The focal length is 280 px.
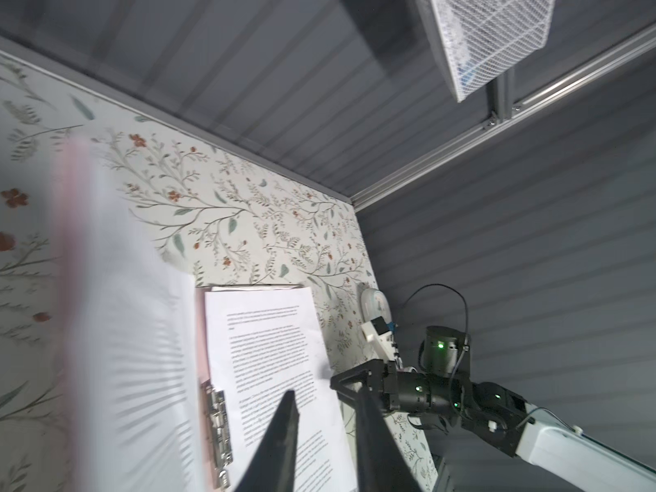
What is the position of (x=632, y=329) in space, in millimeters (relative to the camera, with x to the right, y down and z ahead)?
(623, 159, 568)

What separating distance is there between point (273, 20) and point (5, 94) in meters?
0.289

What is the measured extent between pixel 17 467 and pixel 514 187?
0.898m

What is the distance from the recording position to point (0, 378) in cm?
19.7

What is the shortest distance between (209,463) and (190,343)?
4.46 inches

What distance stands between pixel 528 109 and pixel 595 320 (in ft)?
1.549

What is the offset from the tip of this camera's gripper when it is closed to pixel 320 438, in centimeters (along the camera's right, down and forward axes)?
(-1.0, 22.3, 32.5)

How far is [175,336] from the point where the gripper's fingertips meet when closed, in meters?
0.263

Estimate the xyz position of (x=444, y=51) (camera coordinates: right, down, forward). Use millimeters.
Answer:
(136, -213, 325)

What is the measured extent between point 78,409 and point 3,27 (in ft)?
1.222

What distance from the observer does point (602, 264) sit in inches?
23.60

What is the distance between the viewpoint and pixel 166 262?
1.068 feet

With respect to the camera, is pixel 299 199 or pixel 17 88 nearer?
pixel 17 88

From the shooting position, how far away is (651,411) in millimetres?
546

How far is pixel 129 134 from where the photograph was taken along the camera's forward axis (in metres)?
0.346

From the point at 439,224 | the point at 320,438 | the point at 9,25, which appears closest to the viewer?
the point at 9,25

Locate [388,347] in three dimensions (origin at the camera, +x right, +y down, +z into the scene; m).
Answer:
(0.106, 0.165, 0.481)

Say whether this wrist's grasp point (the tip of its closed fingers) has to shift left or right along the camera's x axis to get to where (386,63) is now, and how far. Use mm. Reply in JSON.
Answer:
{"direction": "right", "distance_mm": 100}

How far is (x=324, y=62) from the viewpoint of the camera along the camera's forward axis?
0.432m

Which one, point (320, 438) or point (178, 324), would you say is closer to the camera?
point (178, 324)

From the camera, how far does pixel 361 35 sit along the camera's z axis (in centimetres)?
40.8

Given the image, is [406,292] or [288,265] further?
[406,292]

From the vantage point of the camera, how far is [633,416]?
559mm

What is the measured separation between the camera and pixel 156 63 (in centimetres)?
36.4

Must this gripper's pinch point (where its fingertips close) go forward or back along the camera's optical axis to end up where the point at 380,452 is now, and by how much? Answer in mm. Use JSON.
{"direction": "back", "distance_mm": 27}

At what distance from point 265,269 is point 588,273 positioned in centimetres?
69.5

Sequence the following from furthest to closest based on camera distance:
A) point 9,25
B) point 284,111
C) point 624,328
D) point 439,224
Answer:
point 439,224 > point 624,328 > point 284,111 > point 9,25
